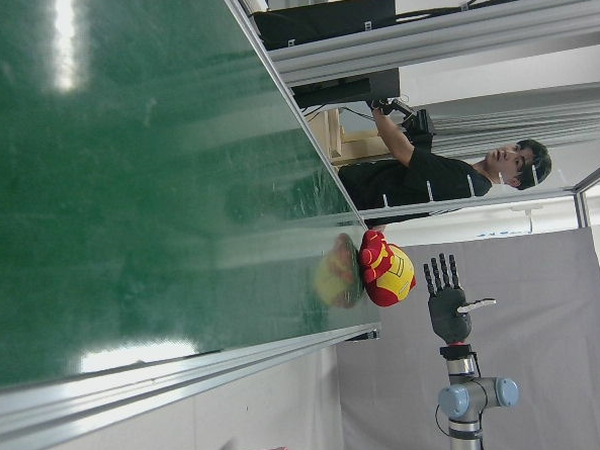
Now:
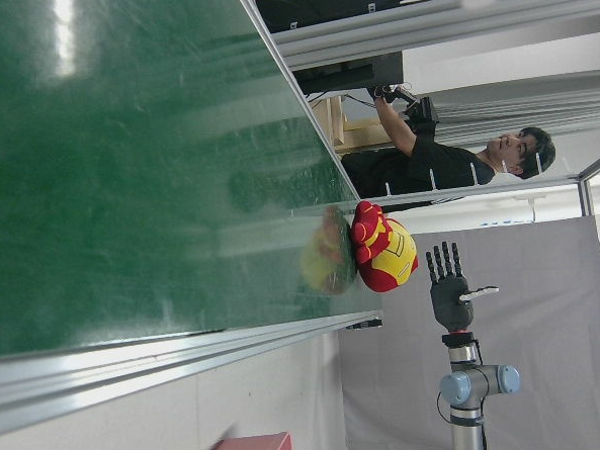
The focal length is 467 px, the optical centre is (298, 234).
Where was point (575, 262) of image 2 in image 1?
[572, 274]
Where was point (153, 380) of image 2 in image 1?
[151, 404]
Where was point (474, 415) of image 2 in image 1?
[472, 428]
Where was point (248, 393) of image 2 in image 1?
[245, 408]
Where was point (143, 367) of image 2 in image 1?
[141, 391]
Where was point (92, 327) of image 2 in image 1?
[91, 353]
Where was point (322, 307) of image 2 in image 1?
[321, 321]
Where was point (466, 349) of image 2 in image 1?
[464, 361]
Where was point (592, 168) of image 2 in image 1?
[588, 180]
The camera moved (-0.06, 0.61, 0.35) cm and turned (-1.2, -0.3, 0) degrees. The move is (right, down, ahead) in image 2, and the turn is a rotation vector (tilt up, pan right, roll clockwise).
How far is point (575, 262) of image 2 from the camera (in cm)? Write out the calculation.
Same point in image 1: (572, 274)
Lens distortion: small
Corrected for the turn = (572, 274) rotated by (1.2, 0.3, 0) degrees = (575, 264)
Disparity in y = 264 − 262 = 2 px, too small to triangulate
Depth ≈ 163.1 cm
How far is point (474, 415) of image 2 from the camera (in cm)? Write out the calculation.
Same point in image 1: (472, 428)
Lens distortion: small
Corrected for the turn = (472, 428) rotated by (1.2, 0.3, 0) degrees = (473, 417)
Disparity in y = 417 − 415 = 2 px, too small to triangulate
Depth ≈ 118.4 cm
